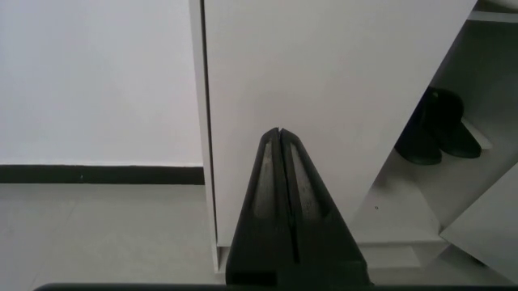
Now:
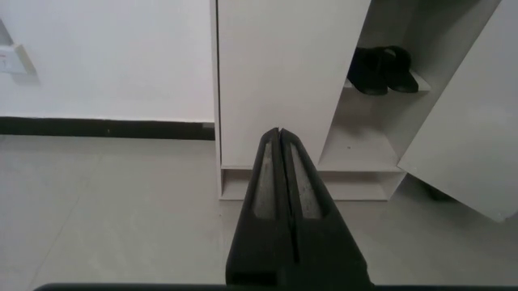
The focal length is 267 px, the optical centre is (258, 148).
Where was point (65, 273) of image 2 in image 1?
out of view
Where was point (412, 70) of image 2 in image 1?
[464, 120]
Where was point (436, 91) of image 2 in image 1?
[503, 153]
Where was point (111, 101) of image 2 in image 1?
[82, 144]
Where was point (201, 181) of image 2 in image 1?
[192, 245]
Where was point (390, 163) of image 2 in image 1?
[430, 231]
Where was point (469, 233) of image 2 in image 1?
out of view
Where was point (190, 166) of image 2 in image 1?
[179, 223]
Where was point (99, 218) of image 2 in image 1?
out of view
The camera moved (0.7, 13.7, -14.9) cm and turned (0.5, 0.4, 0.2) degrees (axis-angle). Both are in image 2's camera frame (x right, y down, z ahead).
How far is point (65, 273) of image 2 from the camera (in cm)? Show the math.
Match in image 1: out of view, so can't triangulate
Estimated depth ≈ 57.0 cm
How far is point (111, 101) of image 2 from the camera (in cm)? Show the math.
Match in image 1: (82, 144)
Lens distortion: small
Corrected for the turn = (82, 144) rotated by (-0.5, -0.4, -0.2) degrees = (79, 147)
Disparity in y = 147 - 101 = 46 px
Pixels from centre = 147 - 148 = -1 px
Depth = (focal length × move down - pixels from centre × move ahead) / disparity = (267 × 13.7 - (-1) × (-14.9)) / 46 = (3657.9 - 14.9) / 46 = 3643 / 46 = 79.2 cm
